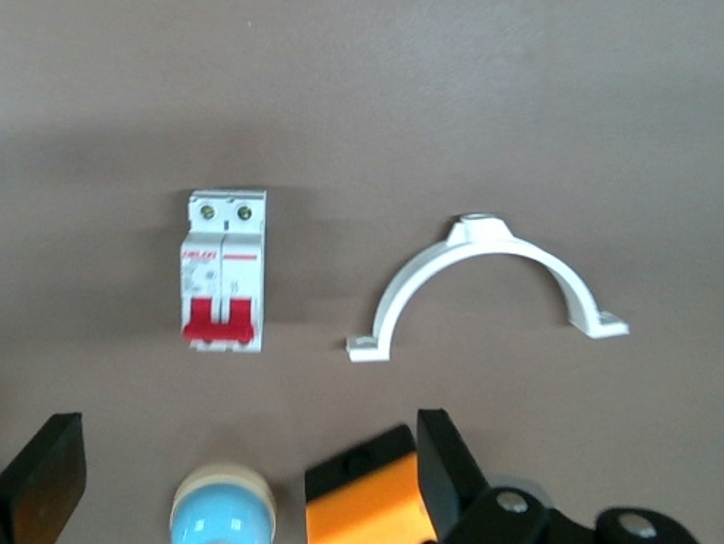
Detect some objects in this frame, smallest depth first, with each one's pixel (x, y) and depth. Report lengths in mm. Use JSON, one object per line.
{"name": "white circuit breaker", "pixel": [222, 254], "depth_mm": 257}
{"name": "white plastic arch bracket", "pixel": [472, 235], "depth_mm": 303}

